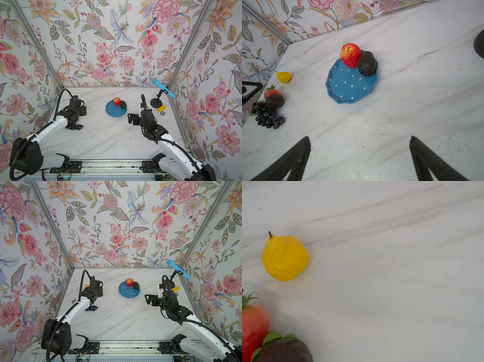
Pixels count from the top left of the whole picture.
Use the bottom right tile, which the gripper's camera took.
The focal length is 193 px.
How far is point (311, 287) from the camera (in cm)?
25.2
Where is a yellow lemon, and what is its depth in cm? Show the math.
Position in the image: (285, 258)
Opposite edges: (262, 250), (307, 265)
Apparent size = √((307 − 262)² + (265 − 250)²) = 47 px
Physical size ≈ 5.4 cm
Distance = focal length × physical size / apparent size = 193 × 5.4 / 47 = 22.2 cm
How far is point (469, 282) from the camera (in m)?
0.236
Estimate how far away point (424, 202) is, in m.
0.275
